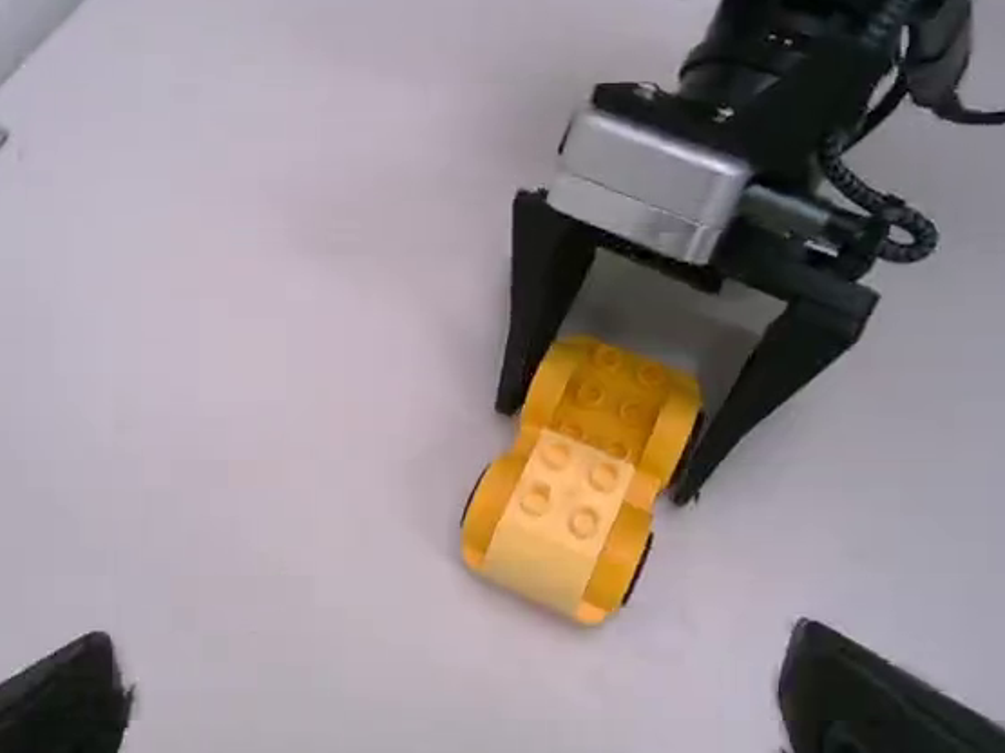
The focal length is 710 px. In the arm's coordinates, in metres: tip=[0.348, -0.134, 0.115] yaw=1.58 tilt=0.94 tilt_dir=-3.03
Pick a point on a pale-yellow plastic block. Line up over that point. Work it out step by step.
Pale-yellow plastic block: at (558, 520)
Spot straight below the gripper: (513, 726)
Gap right in the image ≈ 0.019 m
Gap up in the image ≈ 0.055 m
Image right, in the arm's axes = (cos(yaw), sin(yaw)) = (cos(1.58), sin(1.58)) = (-0.009, 1.000)
Image up, in the arm's axes = (-sin(yaw), cos(yaw)) = (-1.000, -0.009)
Move = gap right × image right + gap up × image up = 0.019 × (-0.009, 1.000) + 0.055 × (-1.000, -0.009) = (-0.055, 0.019) m
New position = tip + move = (0.348, -0.134) + (-0.055, 0.019) = (0.293, -0.115) m
Distance to move = √((-0.055)² + 0.019²) = 0.058 m
Lined up to begin with (within 0.02 m)? 0.058 ≥ 0.02, so no
